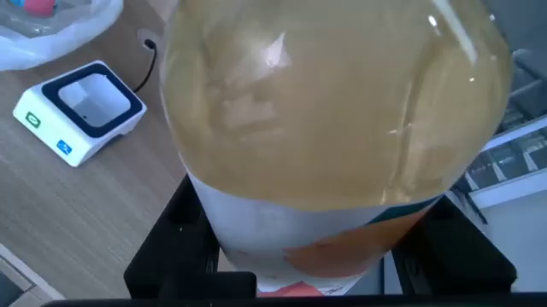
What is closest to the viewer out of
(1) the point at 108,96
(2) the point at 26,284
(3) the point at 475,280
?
(3) the point at 475,280

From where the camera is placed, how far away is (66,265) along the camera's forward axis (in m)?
0.316

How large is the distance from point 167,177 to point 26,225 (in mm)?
189

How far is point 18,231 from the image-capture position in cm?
29.9

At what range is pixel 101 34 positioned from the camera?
481mm

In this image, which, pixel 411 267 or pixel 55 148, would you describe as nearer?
pixel 411 267

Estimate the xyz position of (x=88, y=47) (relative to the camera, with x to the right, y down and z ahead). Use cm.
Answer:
(-30.3, -17.1, 45.3)

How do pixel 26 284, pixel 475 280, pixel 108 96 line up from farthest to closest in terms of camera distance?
pixel 108 96 → pixel 26 284 → pixel 475 280

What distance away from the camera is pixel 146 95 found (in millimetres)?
498

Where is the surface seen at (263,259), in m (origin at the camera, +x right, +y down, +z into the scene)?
(-0.003, 0.032, 0.082)

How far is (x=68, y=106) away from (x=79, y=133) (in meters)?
0.036

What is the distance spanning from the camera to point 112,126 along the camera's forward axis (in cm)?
37.2

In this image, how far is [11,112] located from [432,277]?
1.503 ft

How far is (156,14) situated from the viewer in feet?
1.965

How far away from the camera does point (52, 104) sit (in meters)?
0.325

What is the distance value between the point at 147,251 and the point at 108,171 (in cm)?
37.9

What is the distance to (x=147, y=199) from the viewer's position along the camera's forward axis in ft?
1.379

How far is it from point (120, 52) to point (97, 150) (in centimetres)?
21.4

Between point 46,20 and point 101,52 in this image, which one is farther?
point 101,52

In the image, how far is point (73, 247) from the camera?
0.328 m

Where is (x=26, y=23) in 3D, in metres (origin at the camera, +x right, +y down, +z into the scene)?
(-0.288, -0.149, 0.323)

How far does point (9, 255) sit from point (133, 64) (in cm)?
34.9

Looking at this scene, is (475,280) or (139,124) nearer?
(475,280)
